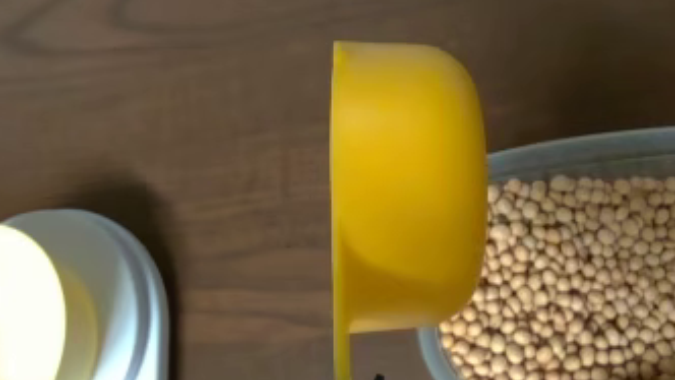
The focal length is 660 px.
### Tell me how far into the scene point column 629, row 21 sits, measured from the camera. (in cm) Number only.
37.2

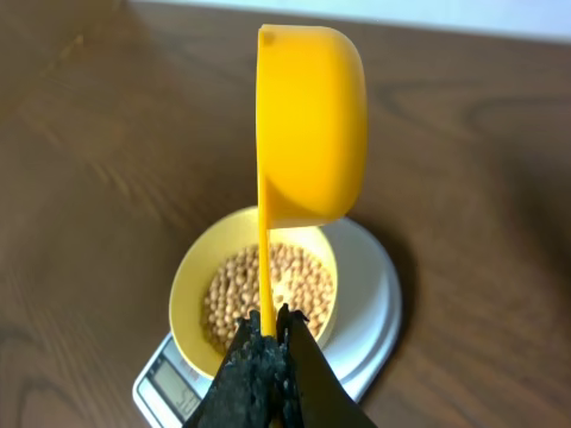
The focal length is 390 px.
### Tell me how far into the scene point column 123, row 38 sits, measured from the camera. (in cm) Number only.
72.2

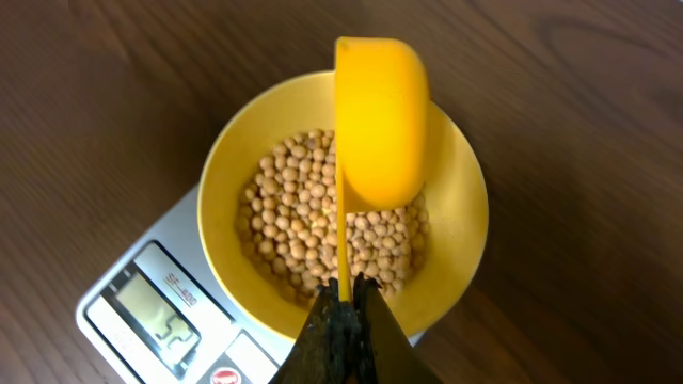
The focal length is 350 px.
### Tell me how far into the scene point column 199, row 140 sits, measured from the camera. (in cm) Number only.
23.9

